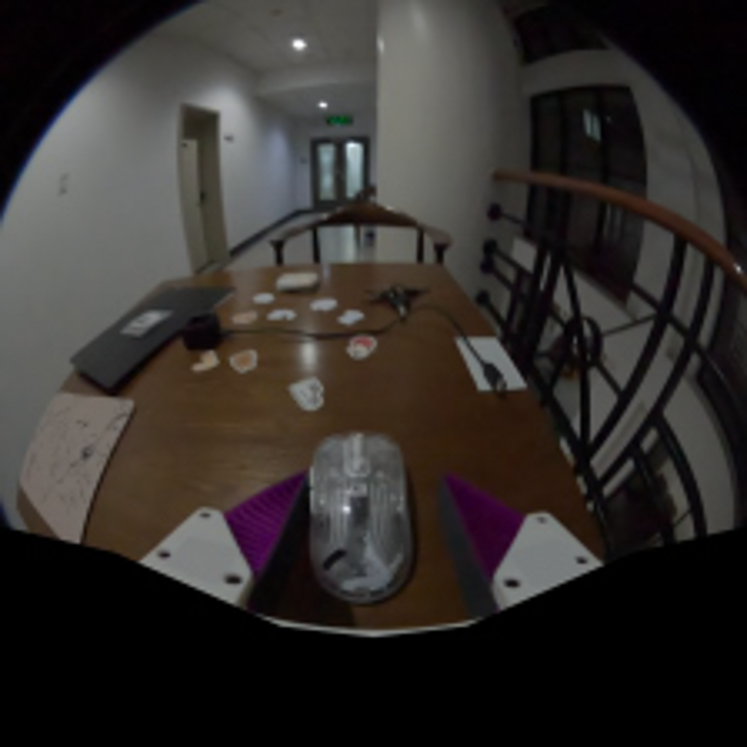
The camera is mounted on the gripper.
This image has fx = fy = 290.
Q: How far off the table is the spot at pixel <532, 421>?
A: Approximately 0.0 centimetres
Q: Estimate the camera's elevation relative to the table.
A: Approximately 19.0 centimetres
